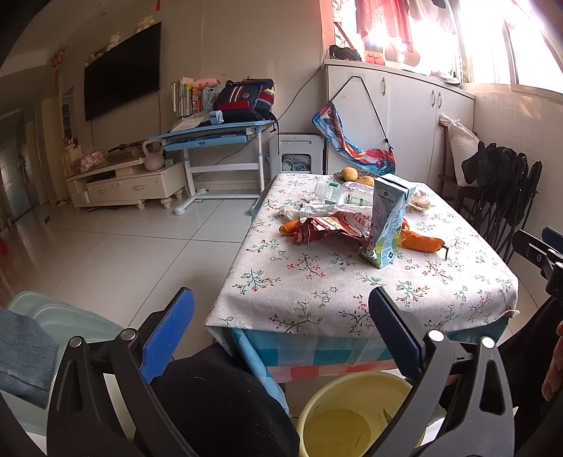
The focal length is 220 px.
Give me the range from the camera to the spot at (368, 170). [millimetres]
Roughly 1290 mm.
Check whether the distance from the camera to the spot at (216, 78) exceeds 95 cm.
Yep.
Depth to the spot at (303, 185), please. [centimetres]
Roughly 57.3 cm.
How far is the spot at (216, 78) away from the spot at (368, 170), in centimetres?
Roughly 132.2 cm.
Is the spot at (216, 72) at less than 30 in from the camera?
Nope.
